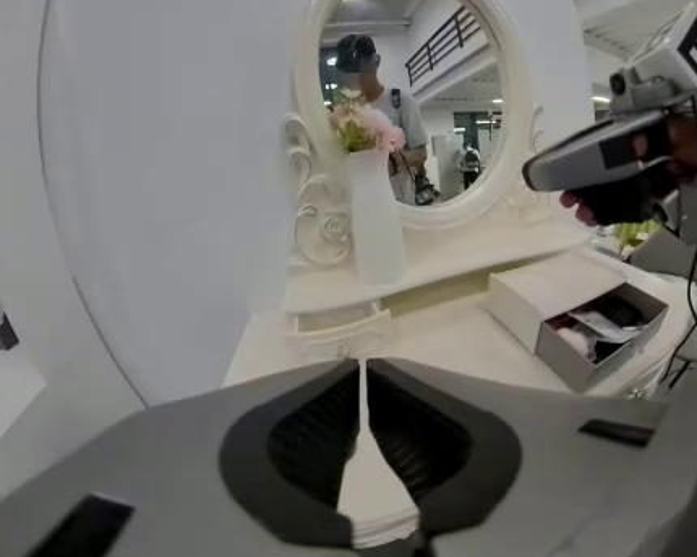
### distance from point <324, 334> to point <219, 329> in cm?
about 38.7 cm

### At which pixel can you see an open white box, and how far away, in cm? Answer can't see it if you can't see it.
<530, 321>, 32.8 cm

